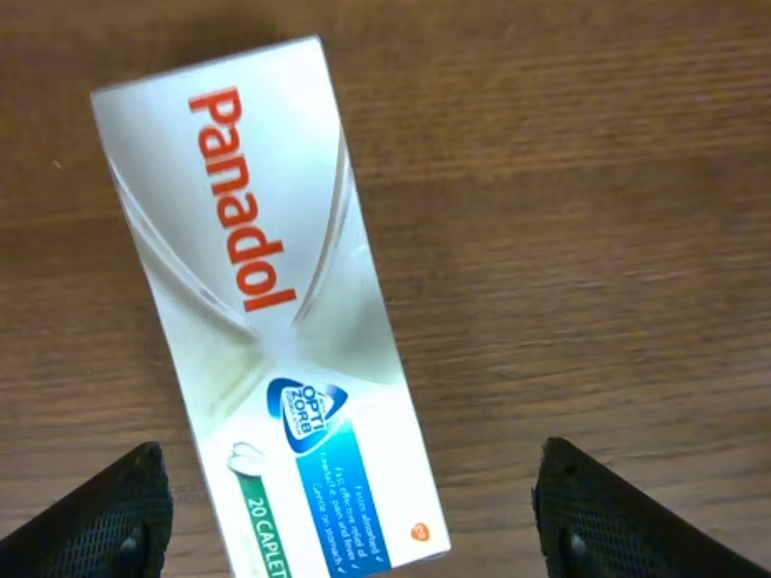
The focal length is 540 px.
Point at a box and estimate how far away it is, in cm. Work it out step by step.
Location: (220, 130)
Edge pixels: (169, 349), (381, 294)
Span in the image = sqrt((381 - 169)^2 + (349 - 294)^2) = 219 px
Physical span: about 4.8 cm
Depth = focal length * physical span / span in the image = 540 * 4.8 / 219 = 11.8 cm
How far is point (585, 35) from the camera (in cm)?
14.5
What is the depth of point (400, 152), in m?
0.147
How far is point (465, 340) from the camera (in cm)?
15.0
